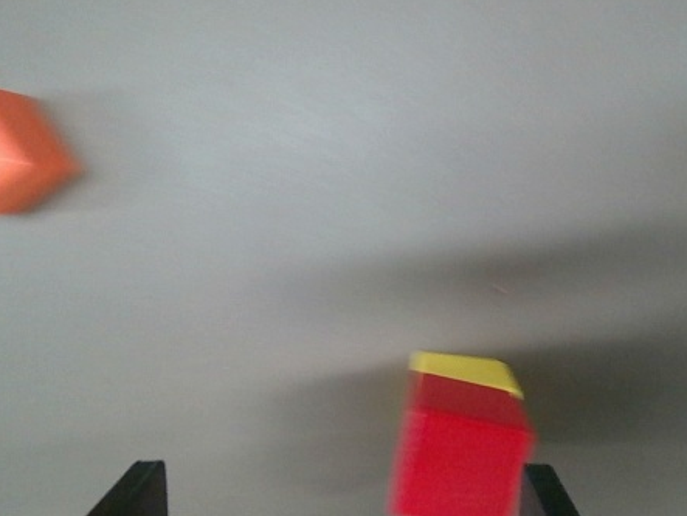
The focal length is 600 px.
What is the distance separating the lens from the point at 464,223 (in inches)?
12.70

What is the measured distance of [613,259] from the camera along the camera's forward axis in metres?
0.316

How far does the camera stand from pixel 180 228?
1.118ft

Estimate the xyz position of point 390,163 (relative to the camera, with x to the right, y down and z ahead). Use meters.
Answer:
(0.025, -0.051, 0.323)

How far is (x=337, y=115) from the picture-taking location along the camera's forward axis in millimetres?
323

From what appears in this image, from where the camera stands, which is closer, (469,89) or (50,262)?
(469,89)

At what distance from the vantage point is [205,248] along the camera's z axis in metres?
0.341

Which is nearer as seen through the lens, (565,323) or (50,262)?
(565,323)

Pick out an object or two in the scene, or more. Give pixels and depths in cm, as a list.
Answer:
- small matte red cube (459, 462): 23.7 cm
- matte yellow cube (467, 371): 30.3 cm

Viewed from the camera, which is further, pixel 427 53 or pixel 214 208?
pixel 214 208

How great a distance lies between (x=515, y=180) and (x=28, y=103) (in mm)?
266

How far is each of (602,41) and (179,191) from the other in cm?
24.1

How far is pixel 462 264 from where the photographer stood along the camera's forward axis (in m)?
0.325

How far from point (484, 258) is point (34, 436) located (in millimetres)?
283

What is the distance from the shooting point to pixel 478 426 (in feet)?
0.771

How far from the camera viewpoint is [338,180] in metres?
0.327

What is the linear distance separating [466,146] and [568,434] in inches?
6.73

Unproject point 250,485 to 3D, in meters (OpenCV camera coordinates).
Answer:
(-0.054, 0.133, 0.356)
